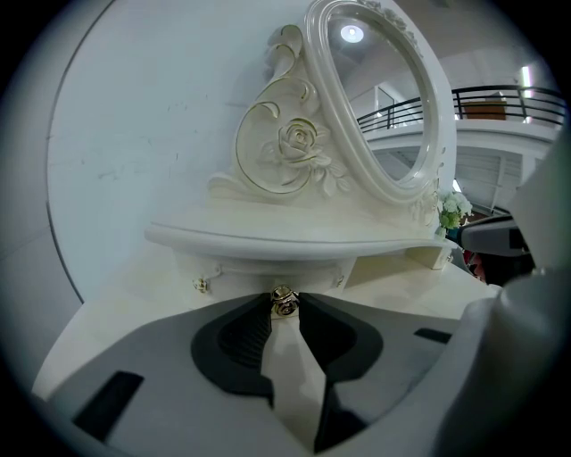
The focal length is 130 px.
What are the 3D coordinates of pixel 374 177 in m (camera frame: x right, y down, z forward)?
(0.165, -0.097, 0.216)

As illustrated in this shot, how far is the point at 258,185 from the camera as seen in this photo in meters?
0.18

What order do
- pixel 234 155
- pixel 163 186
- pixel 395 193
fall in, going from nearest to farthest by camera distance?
1. pixel 234 155
2. pixel 163 186
3. pixel 395 193

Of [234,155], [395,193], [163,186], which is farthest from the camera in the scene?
[395,193]

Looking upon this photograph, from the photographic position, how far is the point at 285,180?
0.19 meters

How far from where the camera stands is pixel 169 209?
0.620 feet

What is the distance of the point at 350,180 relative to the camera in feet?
0.72

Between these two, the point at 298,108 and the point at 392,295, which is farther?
the point at 392,295

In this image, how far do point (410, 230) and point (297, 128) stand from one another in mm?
416

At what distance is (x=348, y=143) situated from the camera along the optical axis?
183 millimetres

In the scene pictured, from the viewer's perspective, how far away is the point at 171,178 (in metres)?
0.18

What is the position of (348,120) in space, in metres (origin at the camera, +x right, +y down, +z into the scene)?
(0.099, -0.172, 0.167)

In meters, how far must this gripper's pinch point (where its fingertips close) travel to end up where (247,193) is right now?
0.14

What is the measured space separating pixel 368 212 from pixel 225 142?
30.0cm

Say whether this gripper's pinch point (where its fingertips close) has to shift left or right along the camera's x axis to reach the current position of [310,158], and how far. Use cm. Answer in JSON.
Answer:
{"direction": "right", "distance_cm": 2.8}

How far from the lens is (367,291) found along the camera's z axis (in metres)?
0.20

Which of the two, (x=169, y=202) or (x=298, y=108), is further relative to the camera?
(x=169, y=202)

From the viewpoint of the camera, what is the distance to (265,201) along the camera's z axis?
0.19 meters

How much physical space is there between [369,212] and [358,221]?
0.120 ft

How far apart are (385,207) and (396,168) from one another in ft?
0.41

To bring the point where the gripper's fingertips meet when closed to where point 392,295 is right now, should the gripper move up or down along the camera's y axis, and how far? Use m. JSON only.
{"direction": "down", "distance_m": 0.067}

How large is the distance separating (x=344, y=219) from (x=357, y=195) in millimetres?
52

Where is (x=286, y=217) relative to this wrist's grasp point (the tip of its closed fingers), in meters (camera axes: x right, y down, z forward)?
(-0.006, -0.071, 0.095)

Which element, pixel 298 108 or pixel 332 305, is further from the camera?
pixel 298 108

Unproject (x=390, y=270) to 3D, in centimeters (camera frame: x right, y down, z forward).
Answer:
(23.1, 9.1, 24.7)

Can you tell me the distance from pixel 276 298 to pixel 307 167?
0.17m

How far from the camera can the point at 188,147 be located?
175mm
